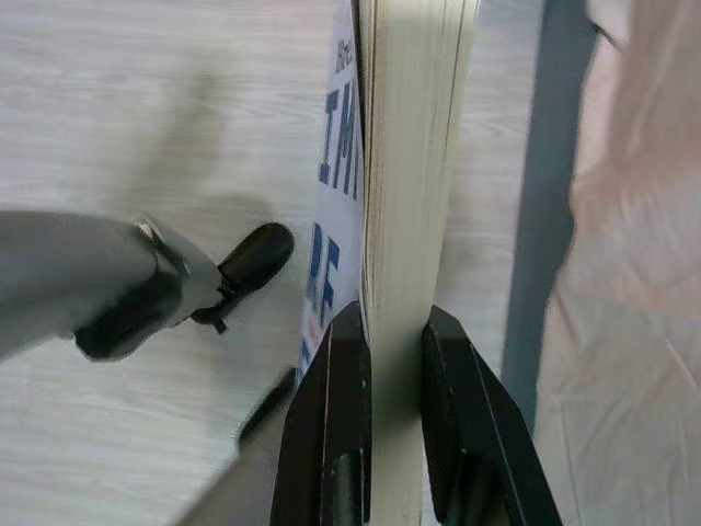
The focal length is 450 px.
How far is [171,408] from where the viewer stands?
0.696 metres

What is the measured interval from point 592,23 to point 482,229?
300 mm

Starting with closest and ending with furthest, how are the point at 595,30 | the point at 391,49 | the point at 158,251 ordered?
the point at 391,49 < the point at 158,251 < the point at 595,30

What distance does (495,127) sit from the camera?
63.0cm

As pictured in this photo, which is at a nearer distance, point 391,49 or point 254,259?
point 391,49

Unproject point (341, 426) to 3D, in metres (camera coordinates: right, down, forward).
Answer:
(-0.001, 0.027, 0.070)

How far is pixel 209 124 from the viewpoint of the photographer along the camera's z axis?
2.241 feet

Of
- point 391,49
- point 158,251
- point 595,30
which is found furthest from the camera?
point 595,30

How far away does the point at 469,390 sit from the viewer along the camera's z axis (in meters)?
0.075

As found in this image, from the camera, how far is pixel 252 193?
680mm

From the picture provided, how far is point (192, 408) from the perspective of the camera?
0.693 metres

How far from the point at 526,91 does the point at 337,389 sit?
651mm

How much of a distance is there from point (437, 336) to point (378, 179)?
32mm

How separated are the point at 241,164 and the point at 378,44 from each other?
2.080 ft

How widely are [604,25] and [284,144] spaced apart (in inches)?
17.95

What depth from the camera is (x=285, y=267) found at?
26.82 inches

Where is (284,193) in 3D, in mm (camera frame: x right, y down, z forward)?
(-97, -97, 675)

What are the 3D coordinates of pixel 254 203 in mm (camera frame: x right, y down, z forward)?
(-143, -83, 680)

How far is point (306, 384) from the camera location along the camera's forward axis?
0.264ft

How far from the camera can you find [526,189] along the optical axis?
60.4cm

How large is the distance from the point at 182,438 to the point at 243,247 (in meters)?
0.321

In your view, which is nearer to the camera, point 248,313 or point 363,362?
point 363,362

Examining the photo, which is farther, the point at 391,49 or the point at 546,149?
the point at 546,149
